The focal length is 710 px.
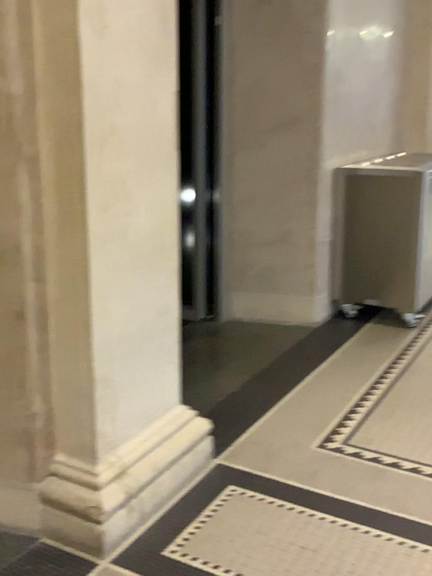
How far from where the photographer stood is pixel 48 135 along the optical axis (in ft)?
7.08

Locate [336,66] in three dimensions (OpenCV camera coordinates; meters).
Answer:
(0.78, -1.43, 4.51)

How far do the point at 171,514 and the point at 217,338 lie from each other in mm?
1901

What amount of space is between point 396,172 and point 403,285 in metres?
0.72

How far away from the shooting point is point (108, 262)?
236 cm

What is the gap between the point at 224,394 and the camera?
3.59 m

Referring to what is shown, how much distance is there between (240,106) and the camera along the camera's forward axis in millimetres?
4359

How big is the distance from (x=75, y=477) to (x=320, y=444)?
45.8 inches

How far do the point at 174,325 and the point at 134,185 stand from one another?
63 cm

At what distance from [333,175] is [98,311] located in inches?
105

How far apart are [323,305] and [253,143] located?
118 cm

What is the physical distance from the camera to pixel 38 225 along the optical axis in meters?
2.25

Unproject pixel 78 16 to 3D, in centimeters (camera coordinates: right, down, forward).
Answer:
(-40, -79, 203)

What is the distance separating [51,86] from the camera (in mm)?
2106

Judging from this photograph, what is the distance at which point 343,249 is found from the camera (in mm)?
4677

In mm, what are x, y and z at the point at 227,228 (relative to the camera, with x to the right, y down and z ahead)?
(74, -383, 4590)

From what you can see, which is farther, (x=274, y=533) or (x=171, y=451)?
(x=171, y=451)

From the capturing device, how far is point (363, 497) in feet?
8.87

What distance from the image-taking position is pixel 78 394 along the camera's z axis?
2.35 metres
